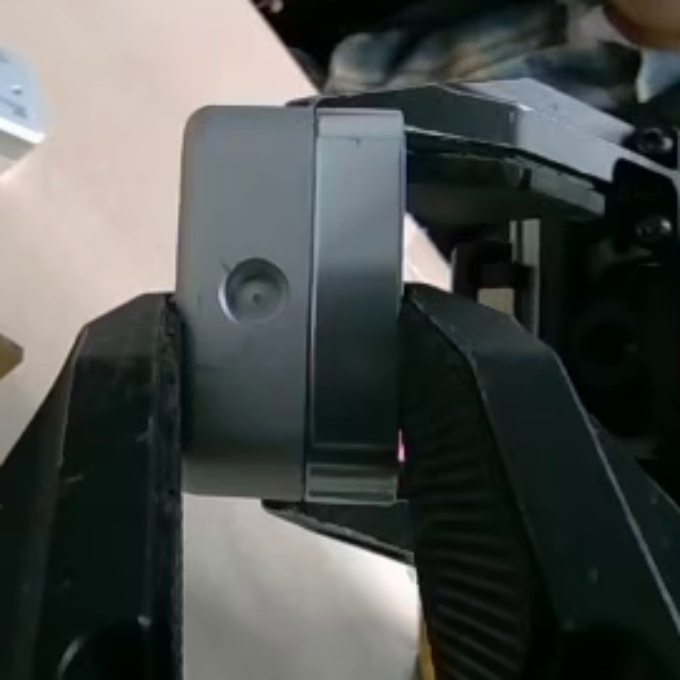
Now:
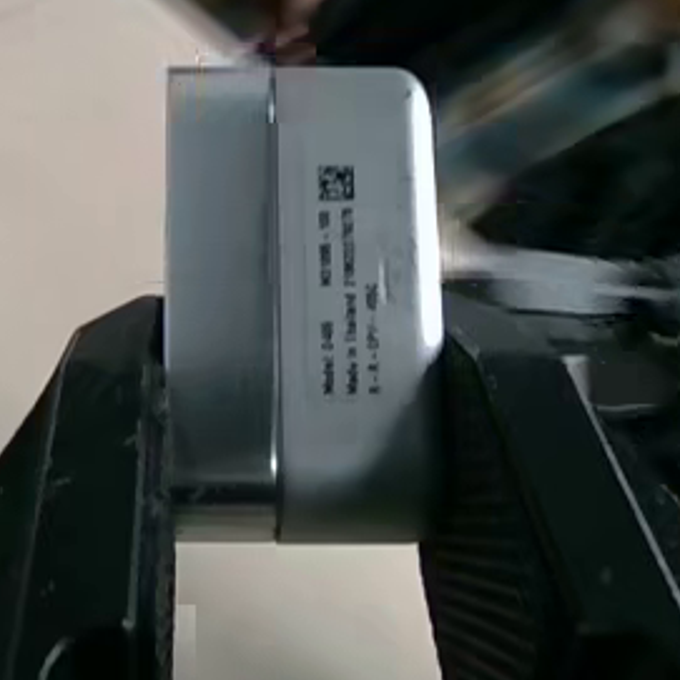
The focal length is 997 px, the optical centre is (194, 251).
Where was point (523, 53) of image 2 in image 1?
[490, 35]
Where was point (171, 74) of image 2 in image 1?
moved
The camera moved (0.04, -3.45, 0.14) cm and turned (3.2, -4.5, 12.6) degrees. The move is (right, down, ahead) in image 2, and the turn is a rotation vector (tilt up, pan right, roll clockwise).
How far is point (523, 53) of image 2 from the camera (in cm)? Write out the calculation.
In image 1: (490, 35)
Lens distortion: small
Without the rotation = (490, 35) rotated by (-3.2, 4.5, -12.6) degrees = (523, 19)
Shift in y = 19 − 53 = -34 px
Pixels from centre = 19 − 251 = -232 px
Depth = (focal length × move down − pixels from centre × move ahead) ÷ shift = (997 × (-3.45) − (-232) × 0.14) ÷ (-34) = (-3439.65 − (-32.48)) ÷ (-34) = -3407.17 ÷ (-34) = 100.2 cm
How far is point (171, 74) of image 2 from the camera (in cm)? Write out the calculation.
In image 1: it moved, so can't triangulate
Estimated depth ≈ 9.0 cm
